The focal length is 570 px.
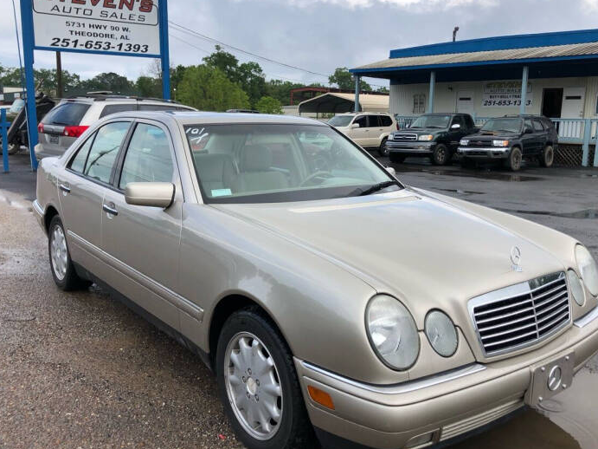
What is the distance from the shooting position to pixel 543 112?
81.2 feet

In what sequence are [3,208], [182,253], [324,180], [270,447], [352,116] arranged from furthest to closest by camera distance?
1. [352,116]
2. [3,208]
3. [324,180]
4. [182,253]
5. [270,447]

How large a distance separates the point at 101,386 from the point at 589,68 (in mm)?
23949

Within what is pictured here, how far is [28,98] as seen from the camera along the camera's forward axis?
1422 centimetres

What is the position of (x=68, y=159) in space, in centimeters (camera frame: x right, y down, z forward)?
(-193, -55, 484)

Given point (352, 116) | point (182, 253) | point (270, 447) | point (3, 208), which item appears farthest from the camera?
point (352, 116)

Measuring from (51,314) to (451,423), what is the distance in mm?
3401

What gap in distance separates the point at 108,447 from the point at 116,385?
2.08ft

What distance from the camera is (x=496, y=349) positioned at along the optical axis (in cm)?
230

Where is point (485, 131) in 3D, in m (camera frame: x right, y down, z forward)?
(5.80, -2.88, 17.53)

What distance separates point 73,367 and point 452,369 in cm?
243

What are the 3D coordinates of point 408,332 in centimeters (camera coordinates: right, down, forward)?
(42, 41, 216)

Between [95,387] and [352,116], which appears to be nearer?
[95,387]

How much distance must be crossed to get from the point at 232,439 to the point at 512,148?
15.8 m

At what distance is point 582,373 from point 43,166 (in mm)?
4679

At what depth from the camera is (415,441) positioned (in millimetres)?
2140

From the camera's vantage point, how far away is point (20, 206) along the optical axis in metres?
9.42

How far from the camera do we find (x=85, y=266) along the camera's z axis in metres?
4.31

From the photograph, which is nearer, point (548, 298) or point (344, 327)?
point (344, 327)

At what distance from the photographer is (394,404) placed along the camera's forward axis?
6.73 feet

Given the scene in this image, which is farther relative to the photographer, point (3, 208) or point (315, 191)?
point (3, 208)

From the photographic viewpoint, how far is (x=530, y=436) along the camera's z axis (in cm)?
287

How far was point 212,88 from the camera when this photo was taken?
181 ft
